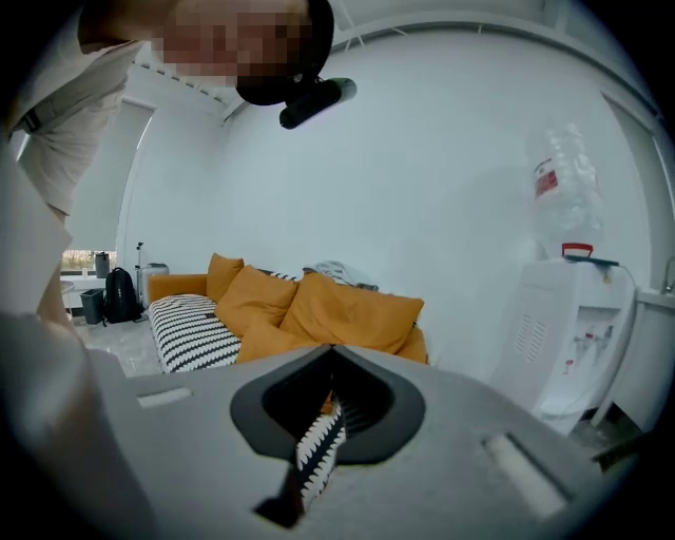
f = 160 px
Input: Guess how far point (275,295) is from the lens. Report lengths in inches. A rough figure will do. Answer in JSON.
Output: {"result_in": 27}
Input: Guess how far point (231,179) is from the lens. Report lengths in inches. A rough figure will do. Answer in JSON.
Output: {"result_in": 32}
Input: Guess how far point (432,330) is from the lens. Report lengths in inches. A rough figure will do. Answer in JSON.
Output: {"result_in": 21}
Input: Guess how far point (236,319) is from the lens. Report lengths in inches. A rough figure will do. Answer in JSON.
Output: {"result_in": 27}
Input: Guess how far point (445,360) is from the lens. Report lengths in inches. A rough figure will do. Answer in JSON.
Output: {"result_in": 20}
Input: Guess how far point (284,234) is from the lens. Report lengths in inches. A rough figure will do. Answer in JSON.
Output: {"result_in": 28}
